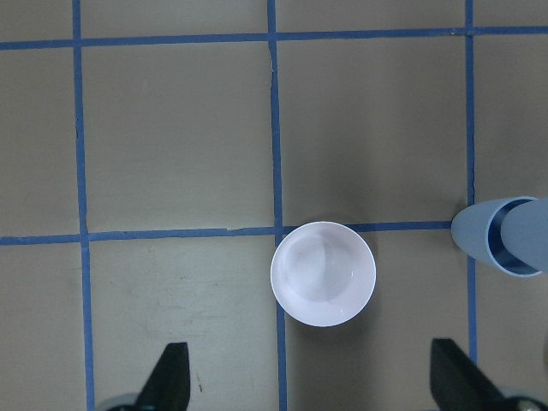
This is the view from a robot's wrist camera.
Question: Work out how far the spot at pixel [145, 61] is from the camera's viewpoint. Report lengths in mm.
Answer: 488 millimetres

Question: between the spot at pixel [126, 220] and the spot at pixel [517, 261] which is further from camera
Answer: the spot at pixel [126, 220]

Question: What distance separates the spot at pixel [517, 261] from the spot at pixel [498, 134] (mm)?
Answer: 173 millimetres

